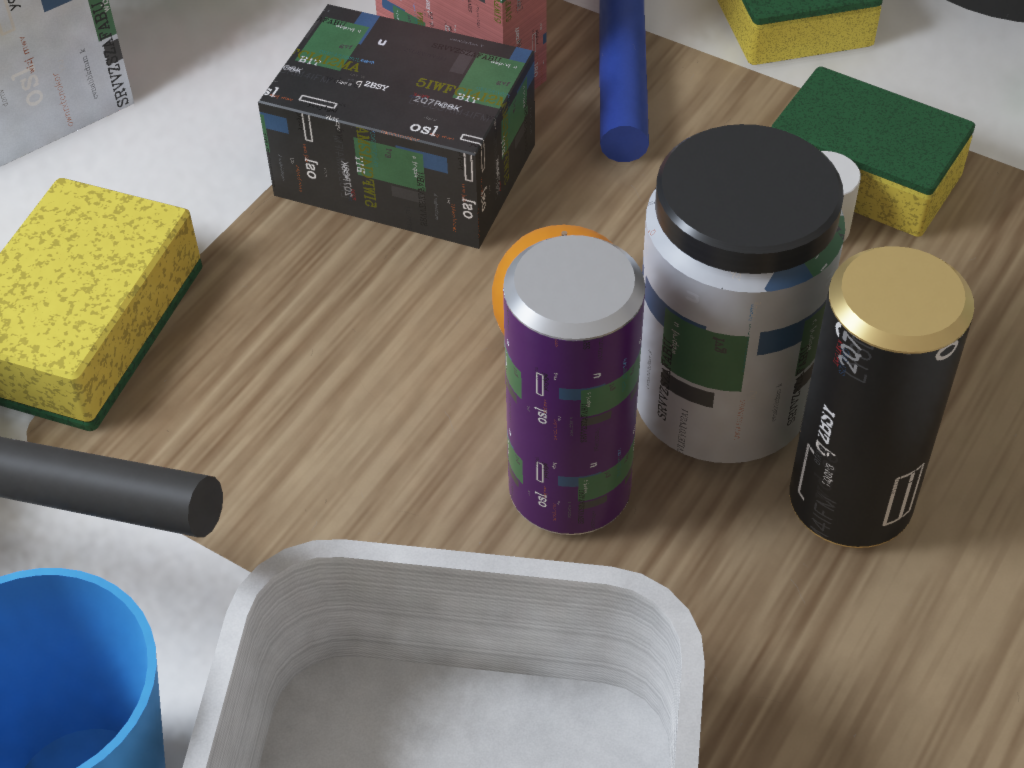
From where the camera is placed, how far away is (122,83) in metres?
0.862

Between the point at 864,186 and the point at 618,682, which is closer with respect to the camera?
the point at 618,682

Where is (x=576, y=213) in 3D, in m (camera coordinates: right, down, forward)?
(0.032, -0.086, 0.817)

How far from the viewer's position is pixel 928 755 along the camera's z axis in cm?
62.6

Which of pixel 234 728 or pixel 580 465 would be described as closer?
pixel 234 728

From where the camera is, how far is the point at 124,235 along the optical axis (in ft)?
2.480

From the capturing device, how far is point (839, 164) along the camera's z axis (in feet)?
2.572

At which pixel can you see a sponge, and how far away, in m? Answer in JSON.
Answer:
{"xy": [88, 297], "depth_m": 0.731}

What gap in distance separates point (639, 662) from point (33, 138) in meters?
0.442

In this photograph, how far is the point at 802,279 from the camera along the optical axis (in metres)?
0.627

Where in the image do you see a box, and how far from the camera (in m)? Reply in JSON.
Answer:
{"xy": [400, 124], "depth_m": 0.767}

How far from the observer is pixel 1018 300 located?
775mm

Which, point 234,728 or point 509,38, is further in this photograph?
point 509,38

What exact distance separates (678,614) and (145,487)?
19.3 cm

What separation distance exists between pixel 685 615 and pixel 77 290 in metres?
0.325

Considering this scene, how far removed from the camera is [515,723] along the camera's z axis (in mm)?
633

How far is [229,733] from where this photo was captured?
57.3 centimetres

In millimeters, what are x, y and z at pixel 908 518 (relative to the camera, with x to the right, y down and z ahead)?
(166, 56, 682)

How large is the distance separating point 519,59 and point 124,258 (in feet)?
0.701
